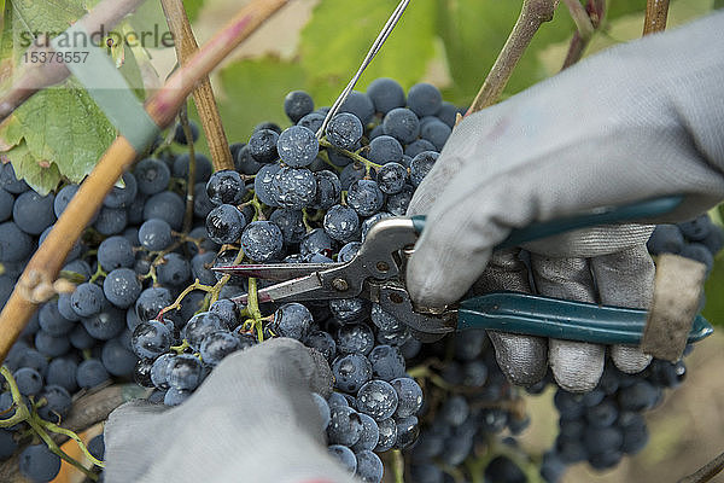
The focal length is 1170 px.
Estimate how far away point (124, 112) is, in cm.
40.6
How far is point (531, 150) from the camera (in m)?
0.392
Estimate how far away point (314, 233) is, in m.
0.457
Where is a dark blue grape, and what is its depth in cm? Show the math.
Pixel: (34, 211)
Opposite edges: (13, 220), (54, 199)
Span in the image = √((54 − 13)² + (220 − 199)²) = 46 px
True span ≈ 2.0 cm
Depth = focal length × true span / span in the image = 1170 × 2.0 / 46 = 50.9 cm
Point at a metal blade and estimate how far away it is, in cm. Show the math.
Pixel: (275, 269)
Opposite edges: (211, 269), (343, 263)
Span in the image = √((343 − 211)² + (269 − 263)²) = 132 px
True span ≈ 4.9 cm
Depth = focal length × true span / span in the image = 1170 × 4.9 / 132 = 43.4 cm
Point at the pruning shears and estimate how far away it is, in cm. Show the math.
Pixel: (468, 312)
Opposite edges: (215, 268), (711, 326)
Span in the image = √((711 − 215)² + (326 − 268)²) = 499 px
True span ≈ 18.7 cm
Depth = focal length × true span / span in the image = 1170 × 18.7 / 499 = 43.8 cm
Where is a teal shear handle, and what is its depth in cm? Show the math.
Pixel: (560, 309)
Opposite edges: (459, 314), (700, 316)
Span in the image = √((700 − 459)² + (316 − 314)²) = 241 px
True span ≈ 9.0 cm
Depth = focal length × true span / span in the image = 1170 × 9.0 / 241 = 43.7 cm
